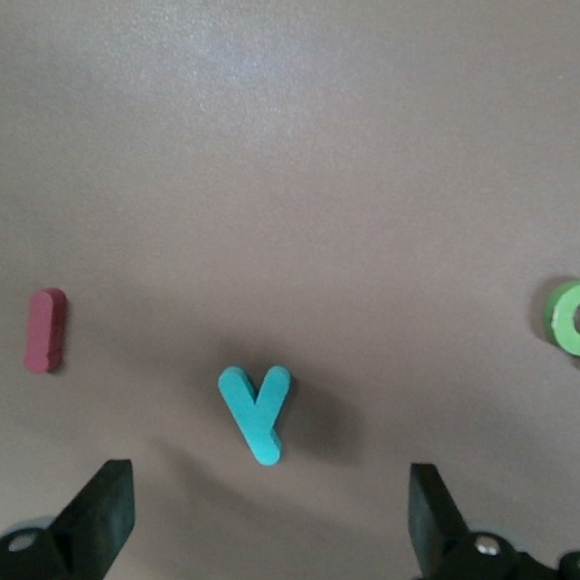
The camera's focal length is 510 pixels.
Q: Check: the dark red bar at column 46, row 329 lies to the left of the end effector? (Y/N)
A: Y.
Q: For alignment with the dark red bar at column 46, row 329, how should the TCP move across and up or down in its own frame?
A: Left 76 millimetres; up 48 millimetres.
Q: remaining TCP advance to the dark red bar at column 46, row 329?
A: Approx. 8 millimetres.
